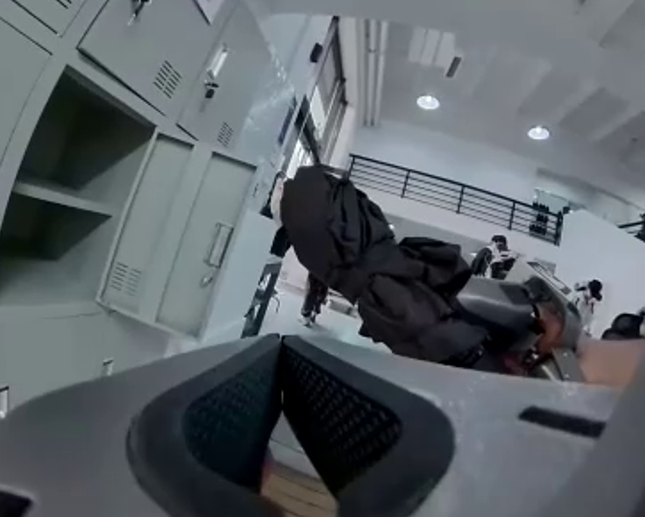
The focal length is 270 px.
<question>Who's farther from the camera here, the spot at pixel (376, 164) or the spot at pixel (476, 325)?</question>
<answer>the spot at pixel (376, 164)</answer>
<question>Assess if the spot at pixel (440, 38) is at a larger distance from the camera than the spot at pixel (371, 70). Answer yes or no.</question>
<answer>no</answer>
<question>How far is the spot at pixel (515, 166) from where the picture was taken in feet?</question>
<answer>20.0 feet</answer>
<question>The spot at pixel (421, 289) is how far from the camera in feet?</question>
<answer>0.6 feet</answer>
